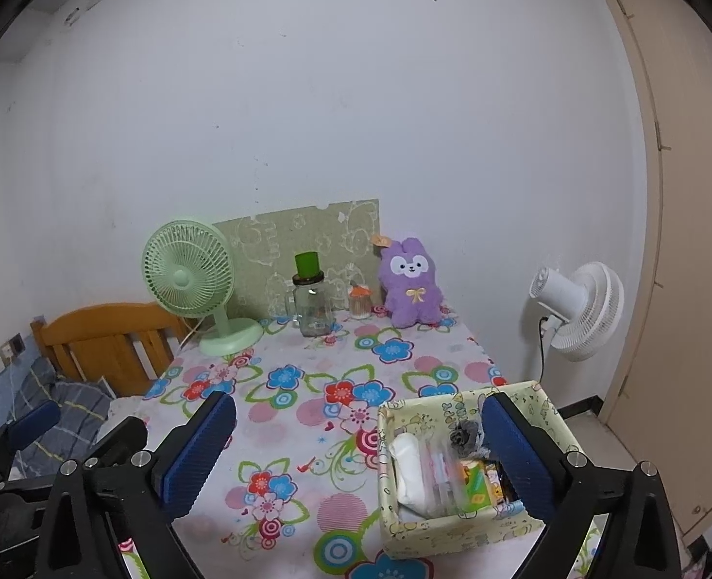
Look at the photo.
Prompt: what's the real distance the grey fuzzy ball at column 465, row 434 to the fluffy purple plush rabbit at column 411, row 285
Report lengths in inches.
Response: Roughly 17.4 in in a straight line.

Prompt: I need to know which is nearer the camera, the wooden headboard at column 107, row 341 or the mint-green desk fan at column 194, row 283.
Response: I'd say the mint-green desk fan.

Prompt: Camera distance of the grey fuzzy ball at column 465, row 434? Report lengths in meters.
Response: Roughly 0.254 m.

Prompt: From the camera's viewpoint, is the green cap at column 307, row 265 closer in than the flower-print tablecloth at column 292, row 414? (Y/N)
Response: N

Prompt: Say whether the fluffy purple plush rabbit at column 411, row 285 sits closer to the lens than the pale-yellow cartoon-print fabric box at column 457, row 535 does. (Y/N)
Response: N

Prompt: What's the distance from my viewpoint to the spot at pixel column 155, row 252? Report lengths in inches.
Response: 20.0 in, roughly.

